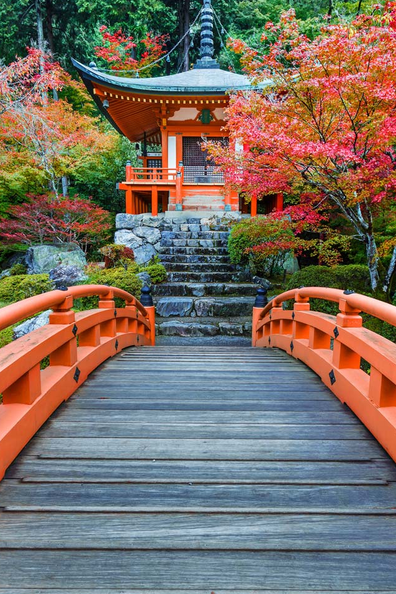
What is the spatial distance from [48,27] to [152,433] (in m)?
23.5

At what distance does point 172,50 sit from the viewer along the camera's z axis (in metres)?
20.8

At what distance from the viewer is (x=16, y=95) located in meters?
8.72

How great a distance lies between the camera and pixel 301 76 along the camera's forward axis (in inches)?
221

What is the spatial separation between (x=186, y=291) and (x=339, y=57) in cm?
517

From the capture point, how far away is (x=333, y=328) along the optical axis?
2.75 metres

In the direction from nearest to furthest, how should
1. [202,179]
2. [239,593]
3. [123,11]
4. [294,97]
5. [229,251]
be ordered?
[239,593], [294,97], [229,251], [202,179], [123,11]

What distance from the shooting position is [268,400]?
260 cm

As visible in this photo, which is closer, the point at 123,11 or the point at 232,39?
the point at 232,39

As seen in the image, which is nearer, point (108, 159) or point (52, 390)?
point (52, 390)

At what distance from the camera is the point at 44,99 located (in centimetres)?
1265

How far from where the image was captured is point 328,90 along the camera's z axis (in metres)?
5.35

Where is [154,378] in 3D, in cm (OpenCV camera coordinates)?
(-36, 68, 310)

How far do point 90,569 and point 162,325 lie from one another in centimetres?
620

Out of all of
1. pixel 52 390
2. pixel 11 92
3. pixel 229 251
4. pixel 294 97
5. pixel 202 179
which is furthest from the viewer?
pixel 202 179

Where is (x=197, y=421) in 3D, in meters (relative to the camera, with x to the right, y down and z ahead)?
(0.00, 0.76, 2.25)

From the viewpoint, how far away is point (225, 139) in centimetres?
1449

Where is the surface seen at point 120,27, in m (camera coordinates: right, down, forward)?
(-3.94, -13.74, 19.70)

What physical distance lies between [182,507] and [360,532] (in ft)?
2.26

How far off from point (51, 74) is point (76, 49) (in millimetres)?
14025

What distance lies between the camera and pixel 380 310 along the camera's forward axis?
1.99 m

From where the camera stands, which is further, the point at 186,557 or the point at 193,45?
the point at 193,45

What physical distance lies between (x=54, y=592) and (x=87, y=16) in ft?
80.9
